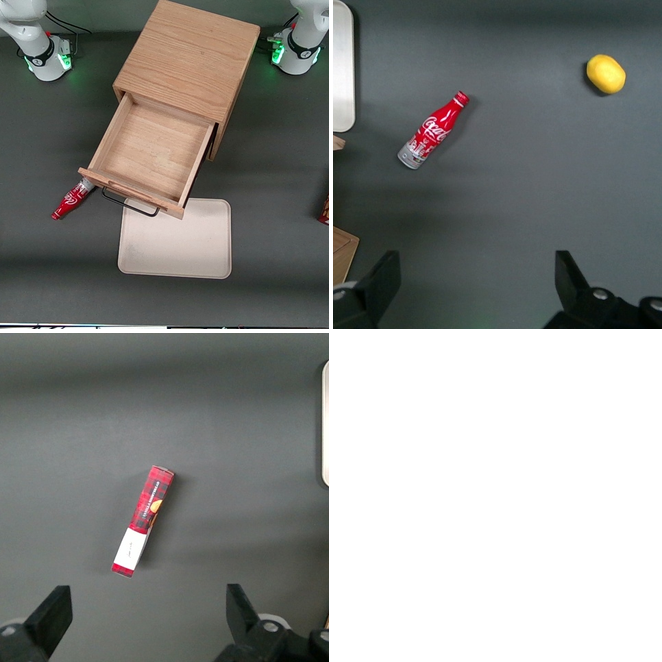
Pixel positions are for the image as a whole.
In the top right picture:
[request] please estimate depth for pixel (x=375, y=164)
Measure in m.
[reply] Roughly 0.599 m from the viewpoint.
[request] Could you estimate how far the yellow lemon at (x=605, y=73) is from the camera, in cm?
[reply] About 51.0 cm.
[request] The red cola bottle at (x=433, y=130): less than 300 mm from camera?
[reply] no
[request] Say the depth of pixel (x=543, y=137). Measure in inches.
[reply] The camera is 22.7 in from pixel (x=543, y=137).
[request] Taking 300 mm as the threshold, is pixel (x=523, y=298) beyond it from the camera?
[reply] yes
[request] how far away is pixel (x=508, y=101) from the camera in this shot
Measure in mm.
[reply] Its depth is about 565 mm.
